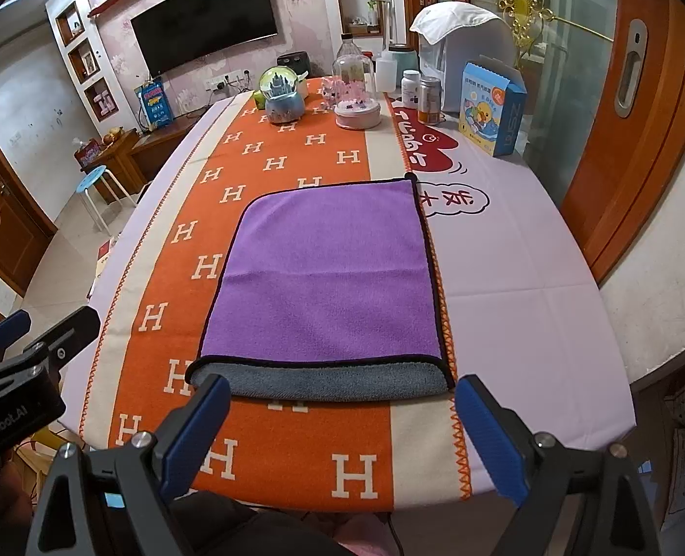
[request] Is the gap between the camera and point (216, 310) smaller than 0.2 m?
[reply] No
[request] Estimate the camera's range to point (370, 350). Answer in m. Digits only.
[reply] 0.317
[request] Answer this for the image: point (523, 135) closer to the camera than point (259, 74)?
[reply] Yes
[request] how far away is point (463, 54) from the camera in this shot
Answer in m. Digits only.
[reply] 0.493
